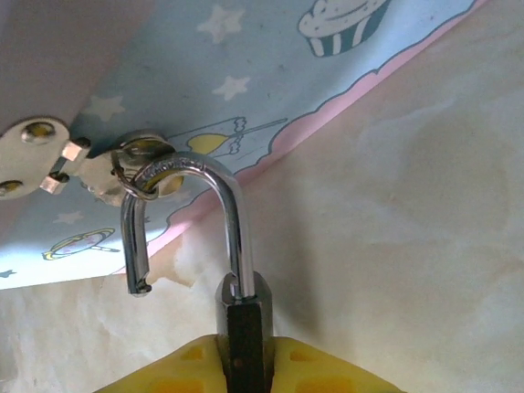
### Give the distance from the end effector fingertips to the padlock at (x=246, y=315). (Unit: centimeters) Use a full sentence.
Right now, the padlock at (x=246, y=315) is 2.5cm from the gripper tips.

